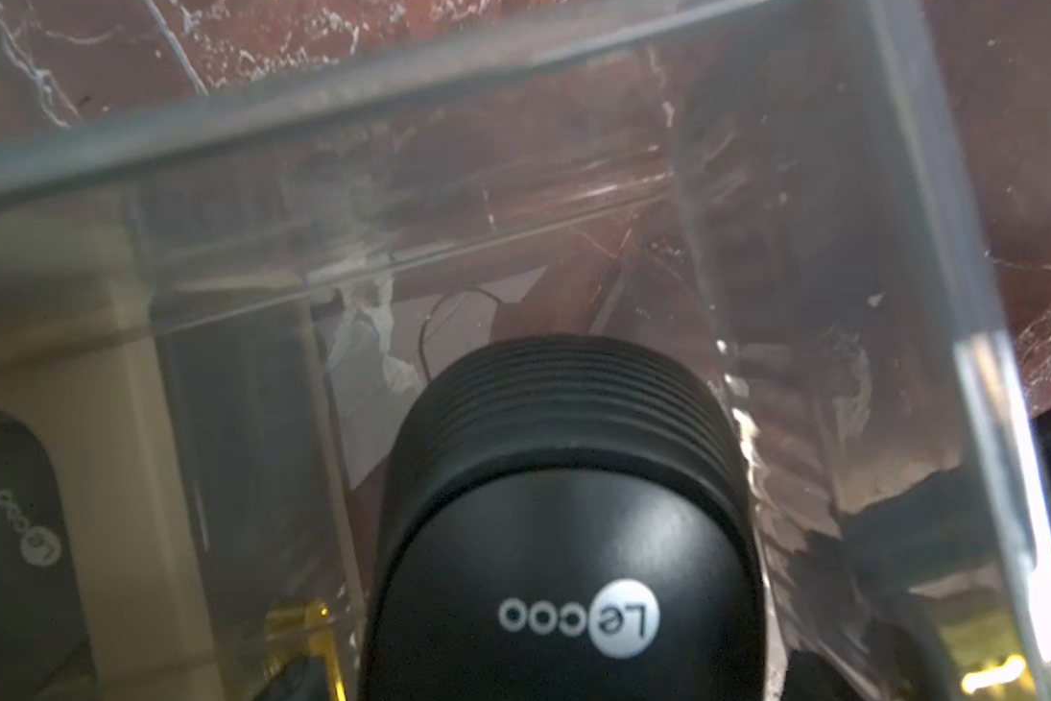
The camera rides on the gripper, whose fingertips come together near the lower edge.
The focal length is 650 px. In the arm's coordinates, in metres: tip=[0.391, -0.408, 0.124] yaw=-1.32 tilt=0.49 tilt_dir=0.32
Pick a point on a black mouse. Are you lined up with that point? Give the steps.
Black mouse: pixel (565, 644)
Going straight down, the gripper lands at: (554, 680)
Gap right in the image ≈ 0.002 m
Gap up in the image ≈ 0.012 m
Image right, in the arm's axes = (cos(yaw), sin(yaw)) = (cos(-1.32), sin(-1.32)) = (0.248, -0.969)
Image up, in the arm's axes = (-sin(yaw), cos(yaw)) = (0.969, 0.248)
Move = gap right × image right + gap up × image up = 0.002 × (0.248, -0.969) + 0.012 × (0.969, 0.248) = (0.012, 0.001) m
New position = tip + move = (0.391, -0.408) + (0.012, 0.001) = (0.403, -0.407) m
Length of the move = √(0.012² + 0.001²) = 0.012 m
Lined up (within 0.02 m)? 0.012 < 0.02, so yes
